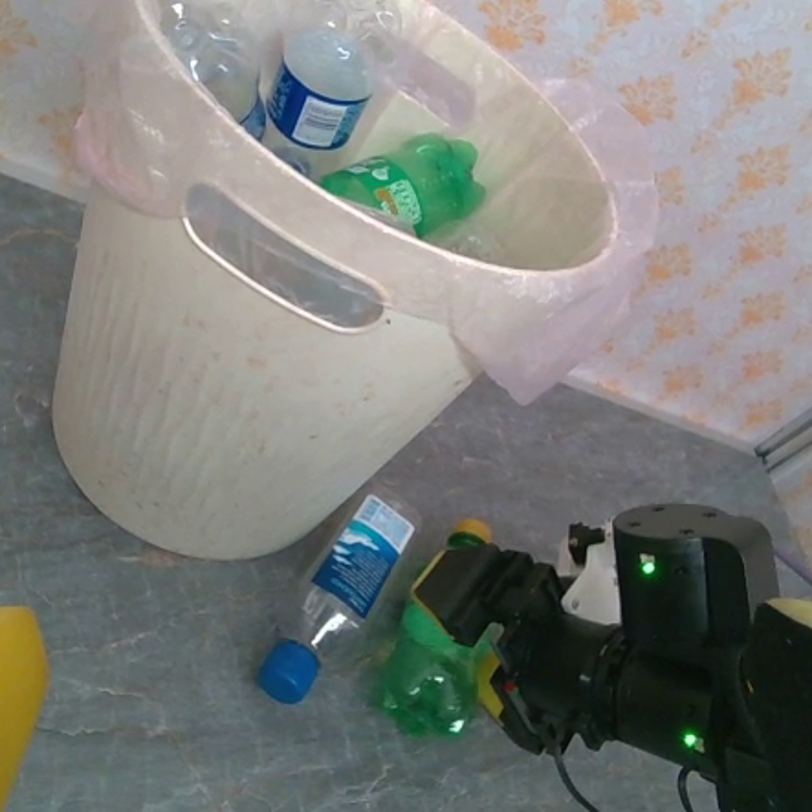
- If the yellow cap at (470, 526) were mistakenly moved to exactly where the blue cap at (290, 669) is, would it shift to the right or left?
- Left
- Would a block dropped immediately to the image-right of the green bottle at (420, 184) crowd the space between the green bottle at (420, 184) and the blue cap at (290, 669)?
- No
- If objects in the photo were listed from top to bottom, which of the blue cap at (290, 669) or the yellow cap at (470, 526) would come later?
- The blue cap
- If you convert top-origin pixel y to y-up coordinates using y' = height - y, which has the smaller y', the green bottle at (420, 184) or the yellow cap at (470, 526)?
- The yellow cap
